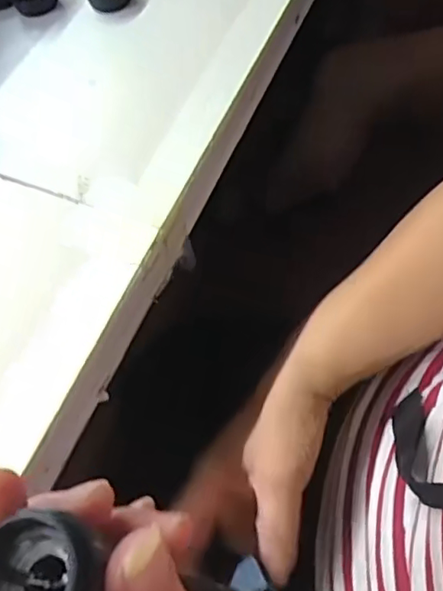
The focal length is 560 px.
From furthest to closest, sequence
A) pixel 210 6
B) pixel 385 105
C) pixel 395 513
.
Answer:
pixel 385 105 > pixel 210 6 > pixel 395 513

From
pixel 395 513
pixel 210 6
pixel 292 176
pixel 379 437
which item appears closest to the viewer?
pixel 395 513

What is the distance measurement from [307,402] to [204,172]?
0.14 metres

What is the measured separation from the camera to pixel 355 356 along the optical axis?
12.49 inches

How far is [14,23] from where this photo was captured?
0.36m

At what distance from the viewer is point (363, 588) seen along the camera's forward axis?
0.29m

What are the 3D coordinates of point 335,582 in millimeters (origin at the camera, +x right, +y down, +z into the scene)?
(64, 160, 313)

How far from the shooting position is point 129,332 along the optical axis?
0.901 feet

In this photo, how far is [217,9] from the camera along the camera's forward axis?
2.232 ft

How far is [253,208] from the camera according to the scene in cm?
99.6

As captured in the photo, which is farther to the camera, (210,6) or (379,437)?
(210,6)

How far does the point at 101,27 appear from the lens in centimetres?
35.2

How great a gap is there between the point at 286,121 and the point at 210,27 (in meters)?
0.20

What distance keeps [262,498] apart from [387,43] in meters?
0.63

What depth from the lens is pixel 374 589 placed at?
0.29 metres

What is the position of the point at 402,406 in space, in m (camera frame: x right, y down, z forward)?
(0.107, 0.065, 0.325)

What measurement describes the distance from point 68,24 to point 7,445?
0.842 feet

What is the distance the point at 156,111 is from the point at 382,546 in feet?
1.03

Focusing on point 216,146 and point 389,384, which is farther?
point 389,384

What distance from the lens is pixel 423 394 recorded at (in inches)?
12.69

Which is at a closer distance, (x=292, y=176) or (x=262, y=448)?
(x=262, y=448)

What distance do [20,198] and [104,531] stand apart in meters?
0.22

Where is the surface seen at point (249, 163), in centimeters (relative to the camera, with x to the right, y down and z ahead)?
(4.7, -22.1, 92.9)
